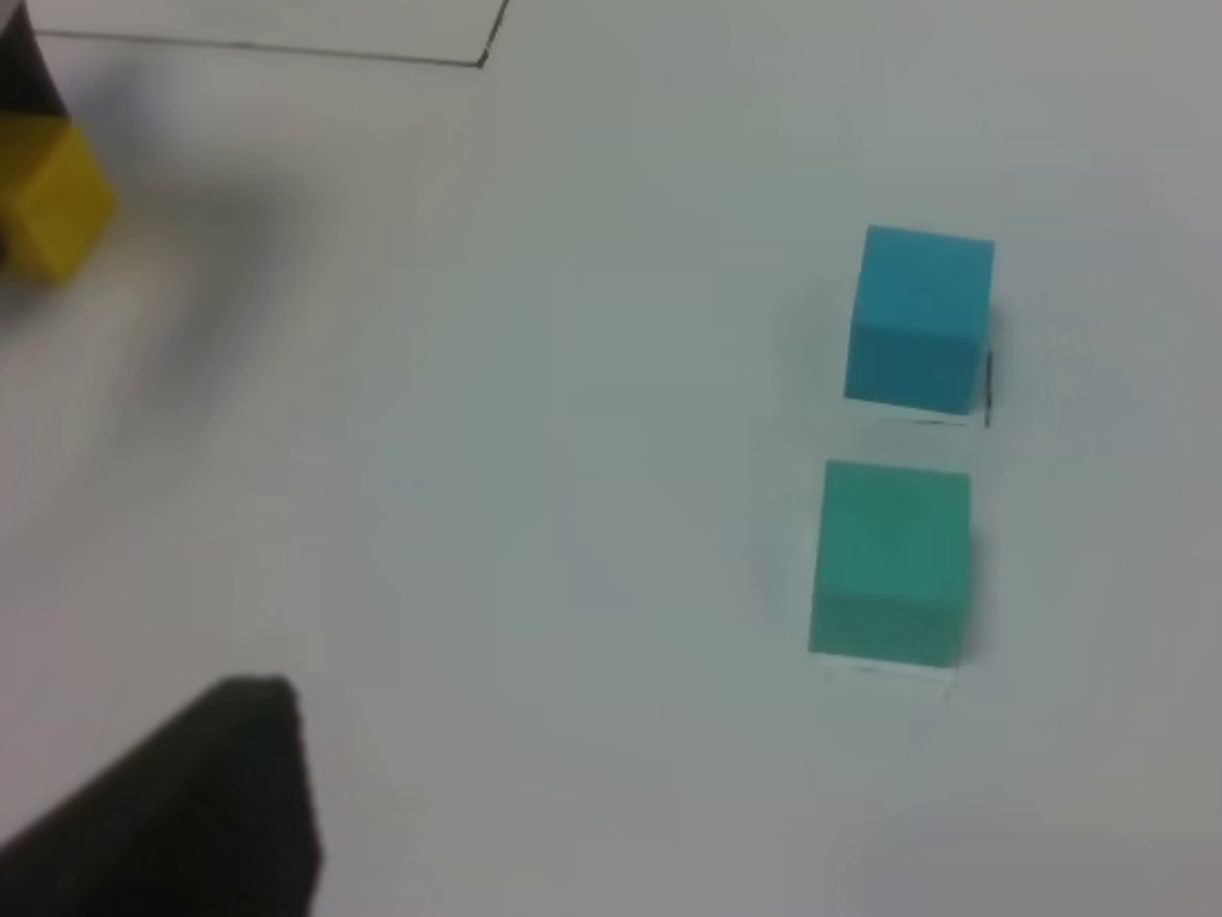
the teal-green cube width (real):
1.6 in.
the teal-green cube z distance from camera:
14.2 in.
